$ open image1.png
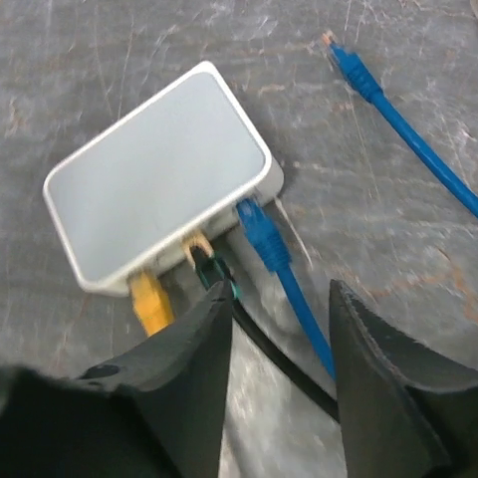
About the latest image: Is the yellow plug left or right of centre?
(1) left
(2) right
1
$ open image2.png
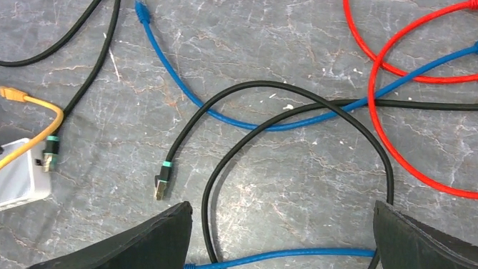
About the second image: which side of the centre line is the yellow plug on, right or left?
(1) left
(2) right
1
